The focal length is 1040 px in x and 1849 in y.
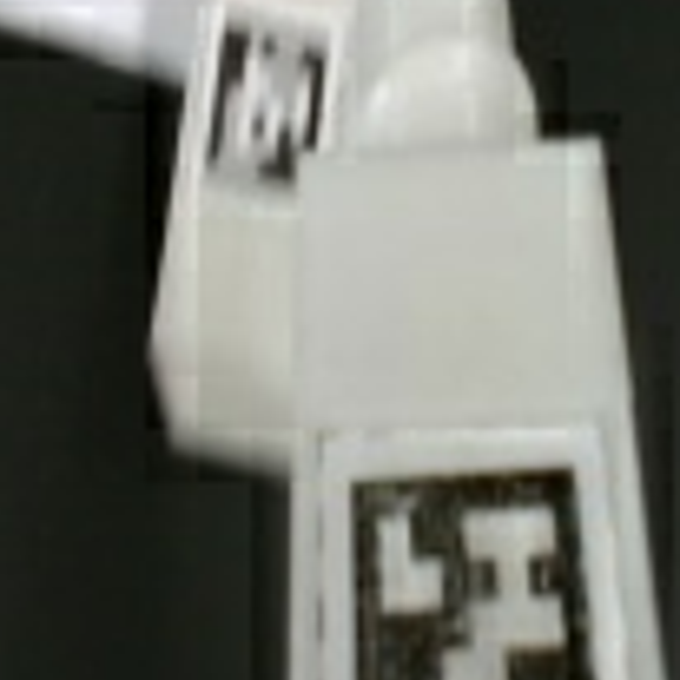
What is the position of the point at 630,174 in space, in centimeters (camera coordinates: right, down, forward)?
(6.3, -2.0, 22.4)

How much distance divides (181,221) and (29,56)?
5.6 cm

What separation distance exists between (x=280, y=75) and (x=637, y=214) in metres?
0.08

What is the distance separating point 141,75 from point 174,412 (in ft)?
0.15

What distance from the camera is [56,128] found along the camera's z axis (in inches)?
8.69

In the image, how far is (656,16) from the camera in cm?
23.4

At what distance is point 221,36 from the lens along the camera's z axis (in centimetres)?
19.6

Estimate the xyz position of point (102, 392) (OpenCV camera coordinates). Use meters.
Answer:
(-0.046, 0.006, 0.207)

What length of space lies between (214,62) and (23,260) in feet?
0.16

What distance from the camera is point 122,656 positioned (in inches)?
7.68

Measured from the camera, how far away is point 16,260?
21.3cm

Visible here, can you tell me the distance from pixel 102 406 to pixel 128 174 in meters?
0.03

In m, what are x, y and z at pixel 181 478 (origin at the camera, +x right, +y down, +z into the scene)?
(-0.030, 0.015, 0.203)

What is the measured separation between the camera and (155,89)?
0.22 metres

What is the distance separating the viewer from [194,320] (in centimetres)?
19.0

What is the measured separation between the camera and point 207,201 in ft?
0.62

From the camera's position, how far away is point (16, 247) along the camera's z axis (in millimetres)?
214
